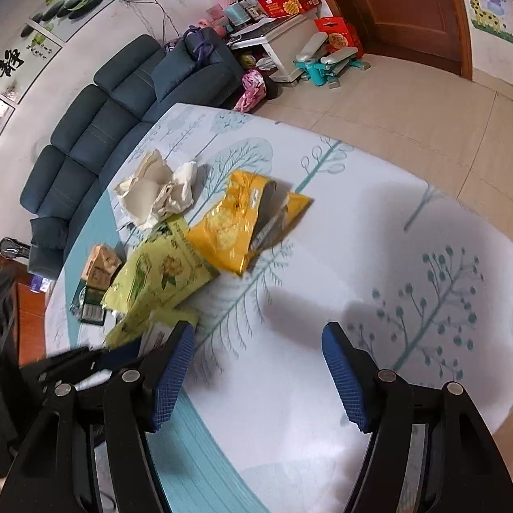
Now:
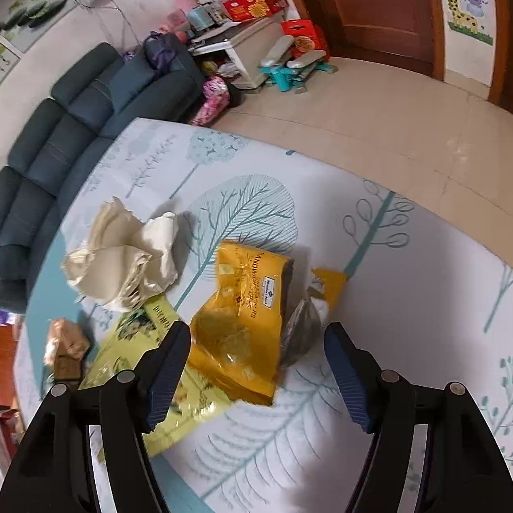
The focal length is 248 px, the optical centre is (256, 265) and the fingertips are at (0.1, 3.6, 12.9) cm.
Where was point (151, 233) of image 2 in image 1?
[178, 174]
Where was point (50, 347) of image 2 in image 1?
[88, 264]
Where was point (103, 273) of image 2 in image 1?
[142, 194]
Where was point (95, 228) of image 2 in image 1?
[140, 166]
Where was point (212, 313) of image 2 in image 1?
[218, 212]
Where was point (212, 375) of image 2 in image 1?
[207, 254]
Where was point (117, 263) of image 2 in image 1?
[152, 191]
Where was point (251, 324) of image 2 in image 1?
[240, 221]
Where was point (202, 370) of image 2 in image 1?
[201, 250]
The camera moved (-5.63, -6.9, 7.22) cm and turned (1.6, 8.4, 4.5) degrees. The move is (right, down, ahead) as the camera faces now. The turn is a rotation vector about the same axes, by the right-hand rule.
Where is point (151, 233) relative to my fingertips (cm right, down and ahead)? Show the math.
Match in image 1: (178, 174)
Lens distortion: too large to triangulate
Estimated depth ≈ 18.7 cm
Right of the camera ≈ -8.5 cm
Down from the camera ≈ -2.6 cm
Offset = (right, down, depth) - fingertips = (-8.5, -2.6, 18.7) - (0.1, 3.6, 12.9) = (-8.6, -6.2, 5.8) cm
Between the fingers? no
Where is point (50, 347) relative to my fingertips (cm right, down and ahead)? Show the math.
Match in image 1: (88, 264)
Lens distortion: too large to triangulate
Estimated depth ≈ 20.0 cm
Right of the camera ≈ -23.8 cm
Down from the camera ≈ 9.5 cm
Offset = (right, down, depth) - fingertips = (-23.8, 9.5, 20.0) - (0.1, 3.6, 12.9) = (-23.9, 5.9, 7.1) cm
Between the fingers? no
